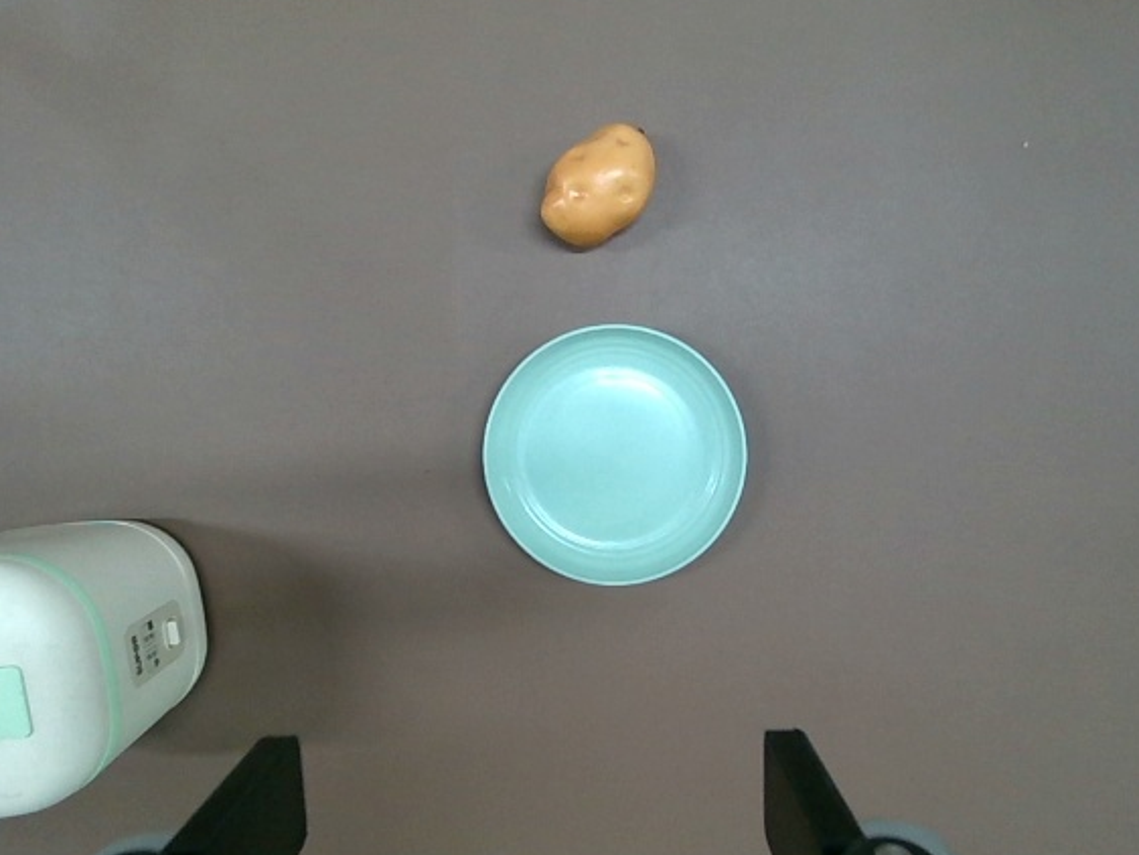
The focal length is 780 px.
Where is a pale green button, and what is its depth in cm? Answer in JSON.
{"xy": [3, 689], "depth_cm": 44.9}
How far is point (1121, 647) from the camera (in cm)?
62.6
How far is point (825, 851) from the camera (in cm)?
11.2
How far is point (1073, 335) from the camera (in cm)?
59.6
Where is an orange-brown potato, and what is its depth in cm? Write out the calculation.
Pixel: (602, 181)
Endpoints: (546, 222), (651, 152)
Span in pixels = √((651 - 546)² + (222 - 152)²) = 126 px
Physical span ≈ 8.7 cm
Depth = focal length × physical span / span in pixels = 780 × 8.7 / 126 = 53.9 cm
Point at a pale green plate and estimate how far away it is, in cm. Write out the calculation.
Pixel: (615, 450)
Endpoints: (485, 455), (744, 455)
Span in pixels = 744 - 485 = 259 px
Physical span ≈ 19.7 cm
Depth = focal length × physical span / span in pixels = 780 × 19.7 / 259 = 59.3 cm
